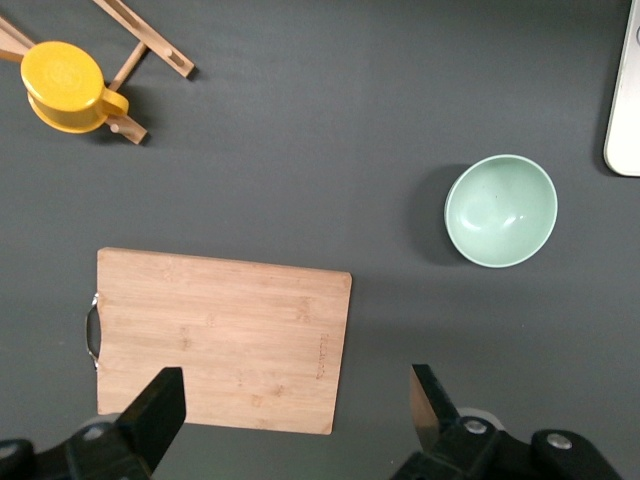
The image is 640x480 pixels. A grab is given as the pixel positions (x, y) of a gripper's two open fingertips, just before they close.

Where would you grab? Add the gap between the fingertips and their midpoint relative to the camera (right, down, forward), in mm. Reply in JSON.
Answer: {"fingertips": [[498, 213], [544, 163]], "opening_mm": 82, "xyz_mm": [245, -69, 478]}

